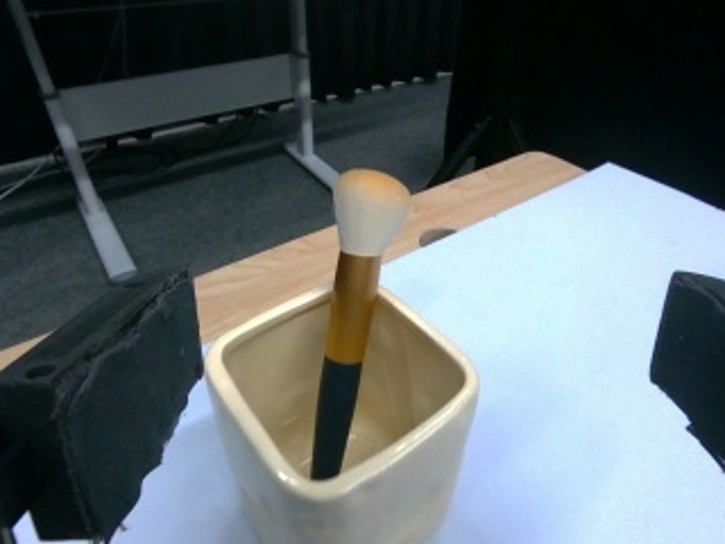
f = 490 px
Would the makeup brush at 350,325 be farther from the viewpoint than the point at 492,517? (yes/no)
no
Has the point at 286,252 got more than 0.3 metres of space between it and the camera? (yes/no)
yes
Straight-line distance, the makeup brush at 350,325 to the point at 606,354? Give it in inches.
Going straight from the makeup brush at 350,325 to the point at 606,354 covers 8.7 inches.
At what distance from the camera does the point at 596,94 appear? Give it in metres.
Looking through the camera, the point at 596,94 is about 1.111 metres away.
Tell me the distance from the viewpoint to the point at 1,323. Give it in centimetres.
Along the camera's viewing axis, the point at 1,323 is 123.6 centimetres out.
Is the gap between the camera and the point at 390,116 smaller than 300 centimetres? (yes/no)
yes
